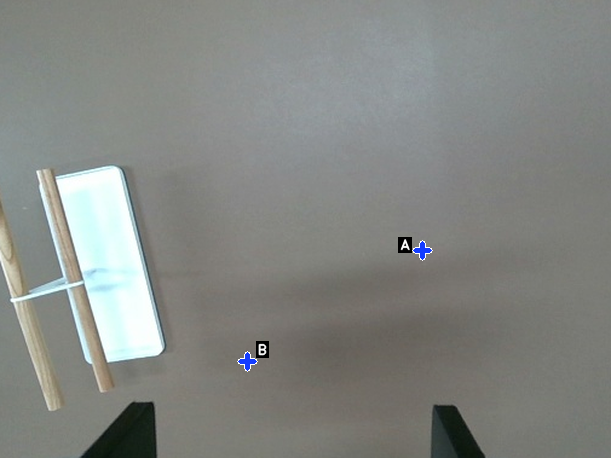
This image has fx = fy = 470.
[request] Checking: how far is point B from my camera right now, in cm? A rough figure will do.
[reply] 60
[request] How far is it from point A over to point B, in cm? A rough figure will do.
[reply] 26
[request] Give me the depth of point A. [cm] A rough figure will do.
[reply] 54
